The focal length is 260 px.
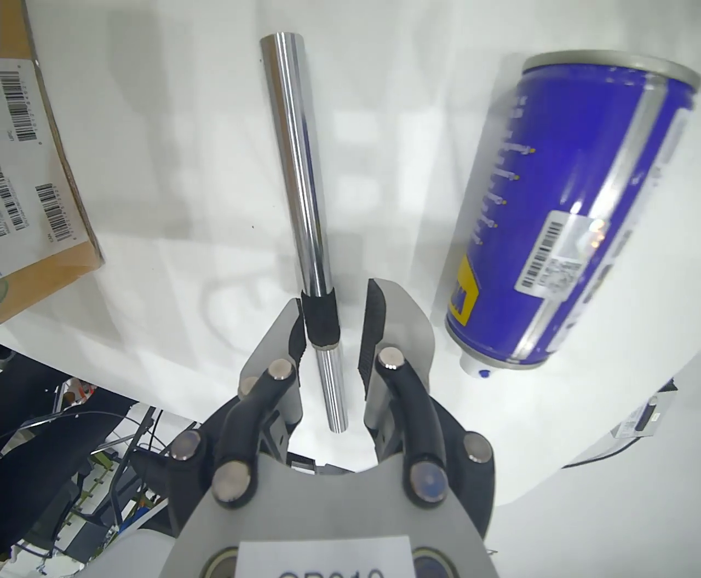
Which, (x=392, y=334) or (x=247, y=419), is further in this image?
(x=392, y=334)

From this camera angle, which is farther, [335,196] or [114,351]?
[114,351]

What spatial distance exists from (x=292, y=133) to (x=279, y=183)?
0.092 feet

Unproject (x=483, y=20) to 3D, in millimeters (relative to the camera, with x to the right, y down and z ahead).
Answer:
(48, -92, 78)

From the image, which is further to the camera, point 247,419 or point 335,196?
point 335,196

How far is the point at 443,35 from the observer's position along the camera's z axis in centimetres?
8.3

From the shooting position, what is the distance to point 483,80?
0.09 m

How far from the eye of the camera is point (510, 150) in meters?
0.08

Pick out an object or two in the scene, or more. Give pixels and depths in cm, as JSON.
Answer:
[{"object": "blue can", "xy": [558, 201], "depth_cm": 7.0}, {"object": "metal rod", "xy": [301, 164], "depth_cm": 10.9}]

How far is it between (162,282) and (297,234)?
12.1 centimetres

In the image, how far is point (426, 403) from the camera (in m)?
0.07

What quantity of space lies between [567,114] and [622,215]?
31 millimetres

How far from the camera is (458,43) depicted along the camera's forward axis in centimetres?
8.3

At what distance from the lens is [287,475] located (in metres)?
0.06

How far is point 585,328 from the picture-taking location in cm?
12.8

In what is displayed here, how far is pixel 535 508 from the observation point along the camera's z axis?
4.069 feet

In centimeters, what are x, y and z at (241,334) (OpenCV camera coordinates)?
(-7.1, 3.1, 19.5)

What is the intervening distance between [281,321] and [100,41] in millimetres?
155
